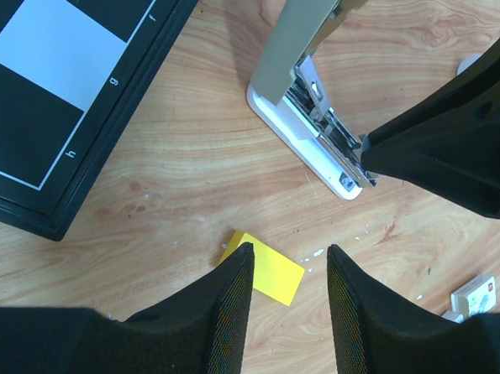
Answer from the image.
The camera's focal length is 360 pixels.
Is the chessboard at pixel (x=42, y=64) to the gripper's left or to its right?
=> Left
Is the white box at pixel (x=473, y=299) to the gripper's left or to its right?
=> Right
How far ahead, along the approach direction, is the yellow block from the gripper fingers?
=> 25 mm
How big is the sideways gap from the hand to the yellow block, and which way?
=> 7 mm left
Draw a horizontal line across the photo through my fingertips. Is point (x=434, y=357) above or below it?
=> Below
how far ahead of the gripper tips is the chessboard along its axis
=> 46 mm
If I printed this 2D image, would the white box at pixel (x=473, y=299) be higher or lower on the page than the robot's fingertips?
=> Lower
